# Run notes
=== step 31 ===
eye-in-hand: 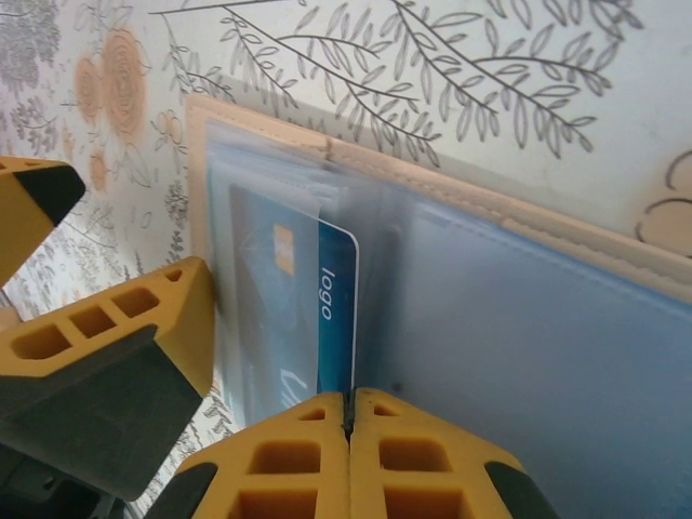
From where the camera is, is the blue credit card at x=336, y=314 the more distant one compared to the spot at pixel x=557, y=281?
yes
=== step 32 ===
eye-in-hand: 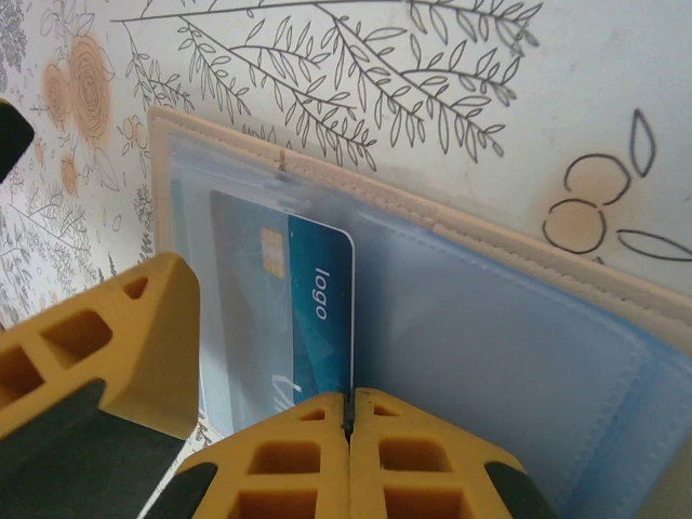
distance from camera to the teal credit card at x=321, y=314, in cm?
10.0 cm
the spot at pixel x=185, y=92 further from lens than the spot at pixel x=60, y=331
yes
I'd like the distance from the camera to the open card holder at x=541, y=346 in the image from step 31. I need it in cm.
7.7 cm
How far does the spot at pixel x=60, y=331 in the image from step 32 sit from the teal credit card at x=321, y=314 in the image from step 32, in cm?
5.3 cm
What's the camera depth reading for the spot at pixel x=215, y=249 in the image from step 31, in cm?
14.3 cm
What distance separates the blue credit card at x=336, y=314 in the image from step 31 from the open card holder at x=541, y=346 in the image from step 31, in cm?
4.2 cm
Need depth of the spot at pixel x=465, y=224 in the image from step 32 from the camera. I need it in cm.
8.1 cm
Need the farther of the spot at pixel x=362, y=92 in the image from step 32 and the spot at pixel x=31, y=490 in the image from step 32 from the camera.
the spot at pixel x=362, y=92 in the image from step 32
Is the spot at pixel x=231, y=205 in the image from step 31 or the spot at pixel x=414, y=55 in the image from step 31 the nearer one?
the spot at pixel x=414, y=55 in the image from step 31
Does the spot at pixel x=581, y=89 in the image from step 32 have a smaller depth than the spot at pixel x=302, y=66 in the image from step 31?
yes
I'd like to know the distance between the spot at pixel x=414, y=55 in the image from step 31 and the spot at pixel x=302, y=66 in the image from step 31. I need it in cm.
3.4 cm
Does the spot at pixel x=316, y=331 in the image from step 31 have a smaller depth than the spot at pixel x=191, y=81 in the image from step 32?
yes
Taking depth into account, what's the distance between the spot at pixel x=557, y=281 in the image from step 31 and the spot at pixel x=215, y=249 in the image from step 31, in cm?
10.6 cm
